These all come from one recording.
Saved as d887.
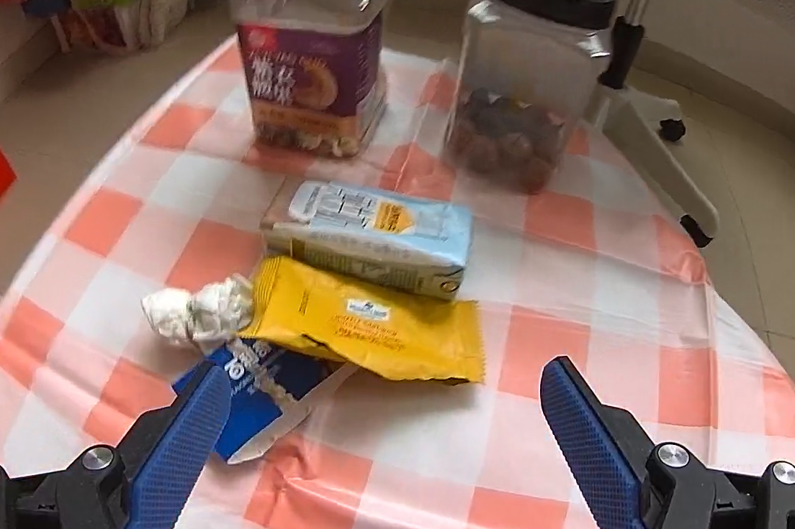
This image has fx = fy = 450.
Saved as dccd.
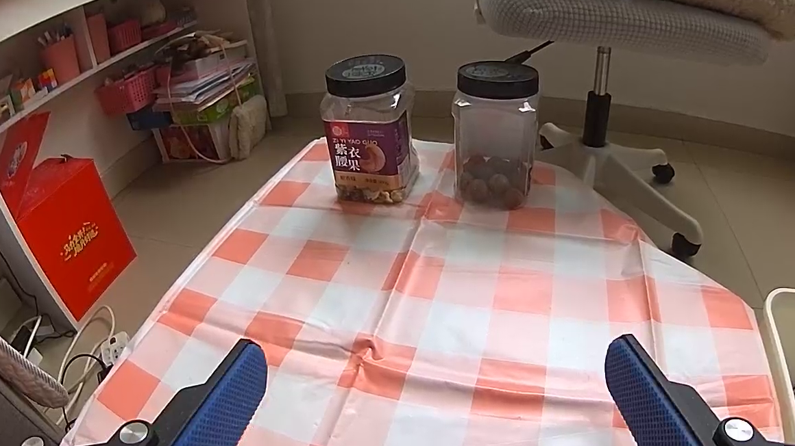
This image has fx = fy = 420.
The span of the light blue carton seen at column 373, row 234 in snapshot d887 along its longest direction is 11.6 centimeters.
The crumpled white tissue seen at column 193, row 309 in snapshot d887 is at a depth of 22.4 centimeters.
